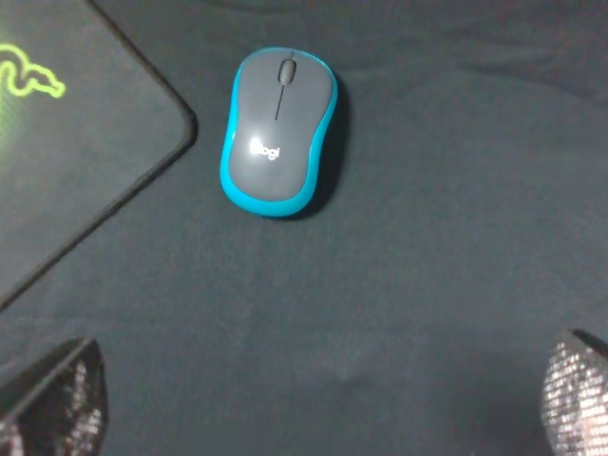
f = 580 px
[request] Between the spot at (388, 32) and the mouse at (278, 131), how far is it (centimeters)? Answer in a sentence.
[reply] It comes to 10 centimeters.
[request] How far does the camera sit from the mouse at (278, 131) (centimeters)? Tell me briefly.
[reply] Roughly 31 centimeters.
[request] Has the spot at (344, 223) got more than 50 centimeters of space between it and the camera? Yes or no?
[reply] No
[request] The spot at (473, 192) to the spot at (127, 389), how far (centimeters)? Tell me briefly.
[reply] About 23 centimeters apart.
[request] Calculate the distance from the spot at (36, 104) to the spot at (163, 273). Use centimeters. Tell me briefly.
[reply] 12 centimeters
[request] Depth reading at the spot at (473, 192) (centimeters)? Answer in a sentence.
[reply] That's 34 centimeters.
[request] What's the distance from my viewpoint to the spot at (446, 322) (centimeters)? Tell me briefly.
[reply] Close to 34 centimeters.
